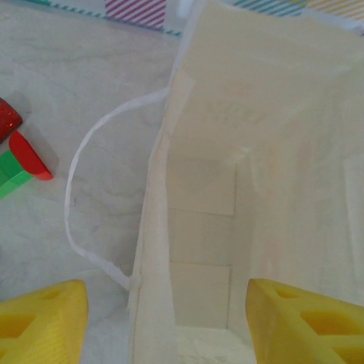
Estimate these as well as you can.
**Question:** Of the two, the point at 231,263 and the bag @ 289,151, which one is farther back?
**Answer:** The point at 231,263.

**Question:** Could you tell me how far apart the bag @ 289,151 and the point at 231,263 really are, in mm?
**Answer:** About 165 millimeters.

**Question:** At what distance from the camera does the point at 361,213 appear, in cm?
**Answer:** About 17.8 centimeters.

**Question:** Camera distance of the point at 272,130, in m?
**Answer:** About 0.299 meters.

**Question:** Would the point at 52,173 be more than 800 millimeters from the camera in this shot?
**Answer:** Nope.

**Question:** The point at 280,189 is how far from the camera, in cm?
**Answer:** About 29.1 centimeters.

